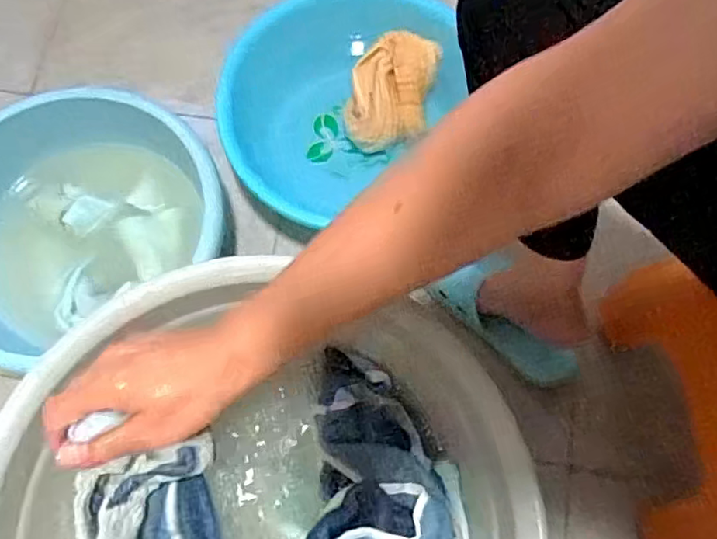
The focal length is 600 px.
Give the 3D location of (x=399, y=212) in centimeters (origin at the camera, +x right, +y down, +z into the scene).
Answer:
(2.0, -2.8, 29.9)

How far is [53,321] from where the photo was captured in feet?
2.246

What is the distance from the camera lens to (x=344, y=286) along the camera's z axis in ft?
1.036

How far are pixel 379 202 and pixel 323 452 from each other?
19.5 centimetres

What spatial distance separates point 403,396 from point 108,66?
27.49 inches

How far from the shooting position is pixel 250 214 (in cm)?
75.9

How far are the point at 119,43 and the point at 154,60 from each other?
0.166ft

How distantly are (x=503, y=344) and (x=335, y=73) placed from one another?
0.404 metres

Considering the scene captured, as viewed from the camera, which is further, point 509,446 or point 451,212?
point 509,446

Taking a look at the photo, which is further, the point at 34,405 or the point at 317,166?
the point at 317,166

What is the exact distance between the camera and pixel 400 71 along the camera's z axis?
2.430 ft

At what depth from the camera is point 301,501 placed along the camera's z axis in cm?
40.7

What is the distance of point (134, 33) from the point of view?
0.837 meters

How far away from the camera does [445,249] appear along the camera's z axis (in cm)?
29.9

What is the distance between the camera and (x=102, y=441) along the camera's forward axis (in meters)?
0.334

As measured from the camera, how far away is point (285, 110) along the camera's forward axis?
0.759 m

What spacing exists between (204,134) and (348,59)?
0.213 m

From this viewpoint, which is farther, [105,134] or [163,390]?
[105,134]

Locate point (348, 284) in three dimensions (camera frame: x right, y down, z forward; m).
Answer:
(-0.005, 0.008, 0.315)

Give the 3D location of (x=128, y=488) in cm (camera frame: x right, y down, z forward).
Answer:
(-13.3, 12.6, 33.9)

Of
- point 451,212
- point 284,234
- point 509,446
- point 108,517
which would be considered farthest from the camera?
point 284,234

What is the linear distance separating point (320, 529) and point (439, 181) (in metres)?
0.234

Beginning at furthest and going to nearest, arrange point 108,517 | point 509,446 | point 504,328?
point 504,328 → point 509,446 → point 108,517
